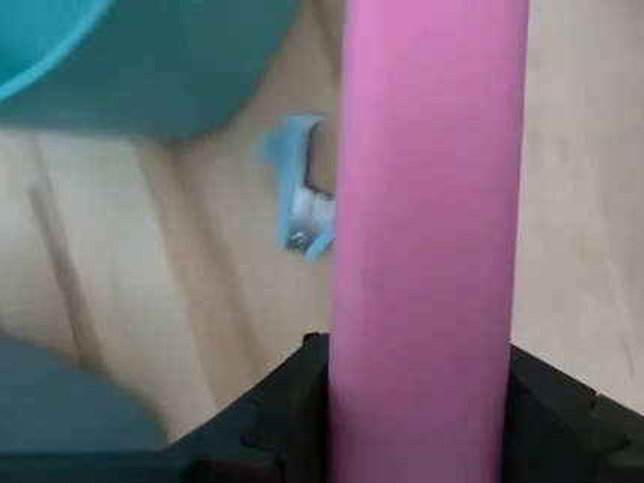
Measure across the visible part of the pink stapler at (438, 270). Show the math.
True size ≈ 2.8 cm
Endpoints: (335, 266), (513, 274)
Size in the image = √((513 − 335)² + (274 − 266)²) = 178 px
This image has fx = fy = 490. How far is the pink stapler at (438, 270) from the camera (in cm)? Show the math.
Depth = focal length × true size / size in the image = 490 × 2.8 / 178 = 7.7 cm
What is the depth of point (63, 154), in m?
0.216
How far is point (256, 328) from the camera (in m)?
0.216
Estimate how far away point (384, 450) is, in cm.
7.7
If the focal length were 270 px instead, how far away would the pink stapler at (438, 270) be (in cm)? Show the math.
Depth = focal length × true size / size in the image = 270 × 2.8 / 178 = 4.2 cm
